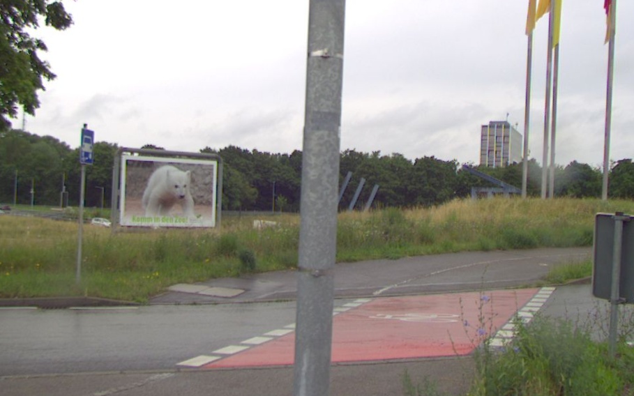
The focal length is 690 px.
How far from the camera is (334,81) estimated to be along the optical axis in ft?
10.7

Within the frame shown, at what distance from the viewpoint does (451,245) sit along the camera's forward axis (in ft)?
68.1

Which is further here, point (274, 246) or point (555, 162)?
point (555, 162)

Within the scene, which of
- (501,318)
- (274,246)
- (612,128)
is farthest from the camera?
(612,128)

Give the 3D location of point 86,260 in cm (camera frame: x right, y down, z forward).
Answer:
(-505, 132, 1491)

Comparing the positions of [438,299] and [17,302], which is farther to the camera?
[438,299]

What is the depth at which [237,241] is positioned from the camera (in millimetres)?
17640

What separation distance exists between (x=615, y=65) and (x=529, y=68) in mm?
6741

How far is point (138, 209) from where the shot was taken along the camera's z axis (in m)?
50.9

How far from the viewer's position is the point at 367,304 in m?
12.1

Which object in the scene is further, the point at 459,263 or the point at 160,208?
the point at 160,208

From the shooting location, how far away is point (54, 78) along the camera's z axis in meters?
18.3

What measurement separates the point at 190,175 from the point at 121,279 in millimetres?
40668

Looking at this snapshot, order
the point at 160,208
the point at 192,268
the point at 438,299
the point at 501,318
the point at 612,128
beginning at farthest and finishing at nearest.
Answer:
1. the point at 160,208
2. the point at 612,128
3. the point at 192,268
4. the point at 438,299
5. the point at 501,318

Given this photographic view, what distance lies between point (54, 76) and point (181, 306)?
30.2ft

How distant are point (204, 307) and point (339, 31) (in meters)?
8.96

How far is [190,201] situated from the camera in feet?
174

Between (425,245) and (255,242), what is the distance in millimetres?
5277

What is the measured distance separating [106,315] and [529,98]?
40.8 metres

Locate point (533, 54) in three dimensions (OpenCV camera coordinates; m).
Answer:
(14.28, -9.09, 46.40)

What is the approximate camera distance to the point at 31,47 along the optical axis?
18170 millimetres

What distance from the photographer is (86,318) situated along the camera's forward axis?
393 inches

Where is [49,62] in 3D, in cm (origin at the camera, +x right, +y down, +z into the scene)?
(-719, -351, 1832)
